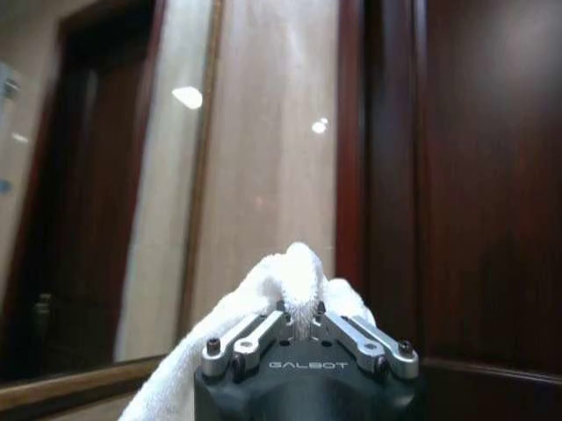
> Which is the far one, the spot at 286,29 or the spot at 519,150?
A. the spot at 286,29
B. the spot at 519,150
A
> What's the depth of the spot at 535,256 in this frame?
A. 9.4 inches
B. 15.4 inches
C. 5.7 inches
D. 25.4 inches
D
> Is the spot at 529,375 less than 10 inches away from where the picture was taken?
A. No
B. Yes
A
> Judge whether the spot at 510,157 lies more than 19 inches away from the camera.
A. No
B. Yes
B
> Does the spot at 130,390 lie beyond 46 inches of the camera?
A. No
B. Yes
A
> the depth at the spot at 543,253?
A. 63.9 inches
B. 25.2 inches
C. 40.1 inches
B
